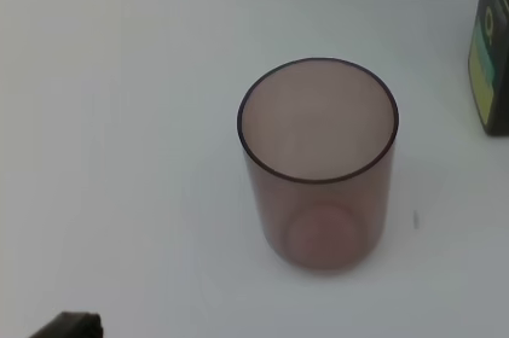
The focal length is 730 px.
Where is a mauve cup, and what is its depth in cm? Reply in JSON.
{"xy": [317, 118], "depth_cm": 36.5}
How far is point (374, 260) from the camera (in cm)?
39.5
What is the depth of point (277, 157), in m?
0.355
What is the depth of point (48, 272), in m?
0.384
